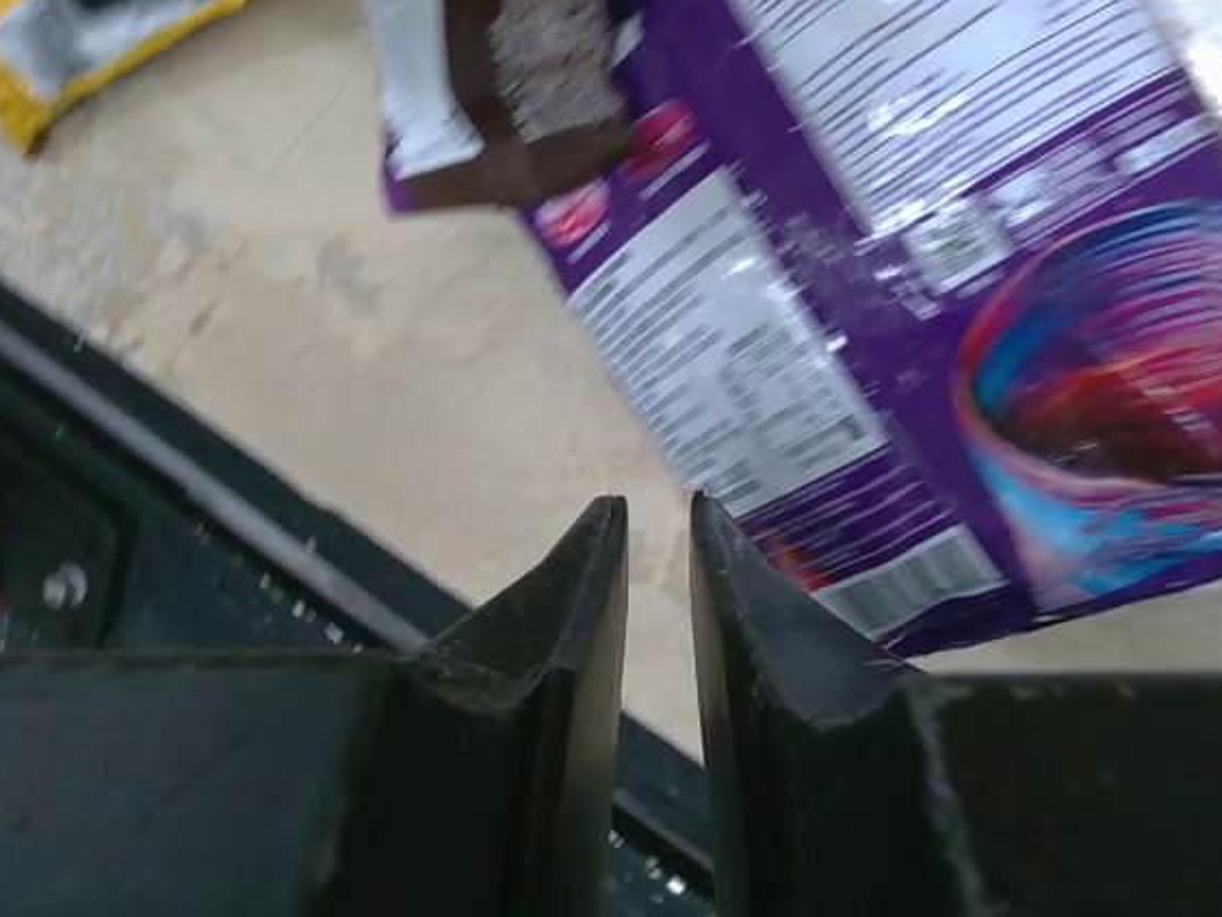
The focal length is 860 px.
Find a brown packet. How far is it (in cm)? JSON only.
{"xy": [527, 120], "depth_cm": 16.8}
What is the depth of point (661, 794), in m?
0.240
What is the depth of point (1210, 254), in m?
0.134
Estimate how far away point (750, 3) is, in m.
0.152
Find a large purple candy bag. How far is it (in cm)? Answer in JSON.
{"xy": [937, 287], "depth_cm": 14.4}
